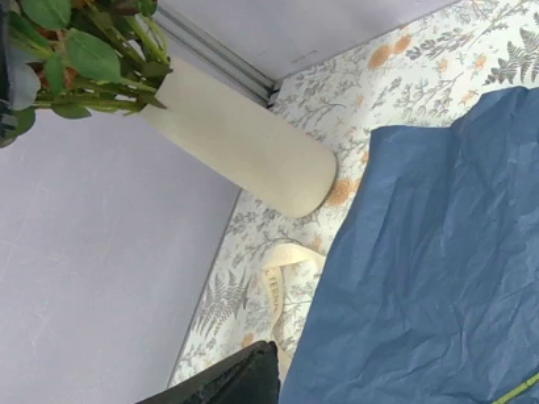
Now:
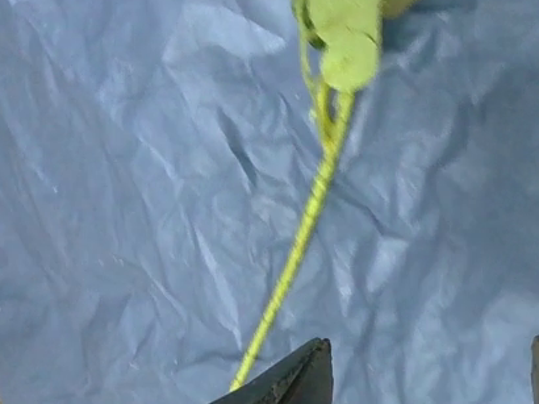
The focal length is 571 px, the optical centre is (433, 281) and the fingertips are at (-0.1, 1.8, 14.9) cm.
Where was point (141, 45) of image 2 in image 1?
out of view
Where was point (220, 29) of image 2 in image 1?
out of view
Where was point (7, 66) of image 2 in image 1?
[474, 187]
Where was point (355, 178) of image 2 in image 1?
out of view
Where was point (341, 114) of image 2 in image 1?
out of view
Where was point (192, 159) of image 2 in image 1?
out of view
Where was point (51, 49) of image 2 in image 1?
[511, 188]
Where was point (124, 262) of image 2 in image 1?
[454, 311]
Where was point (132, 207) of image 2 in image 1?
[489, 281]
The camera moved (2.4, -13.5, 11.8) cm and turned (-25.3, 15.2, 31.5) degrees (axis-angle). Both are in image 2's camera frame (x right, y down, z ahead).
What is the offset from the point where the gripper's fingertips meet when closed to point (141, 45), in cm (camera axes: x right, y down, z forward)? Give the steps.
Same point in image 1: out of view, so can't triangulate
Depth by eye ≈ 23.7 cm
Right of the camera ≈ -12.3 cm
Down from the camera ≈ -9.9 cm
Offset = (right, down, depth) − fingertips = (-12.3, -9.9, 23.7) − (-0.1, 1.8, 14.9) = (-12.2, -11.7, 8.8) cm
Is that point where the fingertips would close? no
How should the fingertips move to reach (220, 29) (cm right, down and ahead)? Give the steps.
Same point in image 1: out of view, so can't triangulate
Depth by eye ≈ 23.0 cm
Right of the camera ≈ -8.7 cm
Down from the camera ≈ -10.3 cm
Offset = (right, down, depth) − fingertips = (-8.7, -10.3, 23.0) − (-0.1, 1.8, 14.9) = (-8.6, -12.1, 8.1) cm
Is that point where the fingertips would close? no
